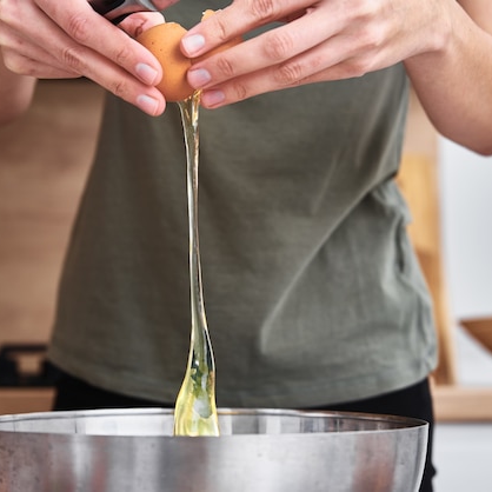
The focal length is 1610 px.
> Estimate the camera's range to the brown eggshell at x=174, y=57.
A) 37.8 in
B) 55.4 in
A) 37.8 in
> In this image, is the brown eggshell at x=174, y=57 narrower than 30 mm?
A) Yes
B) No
B) No
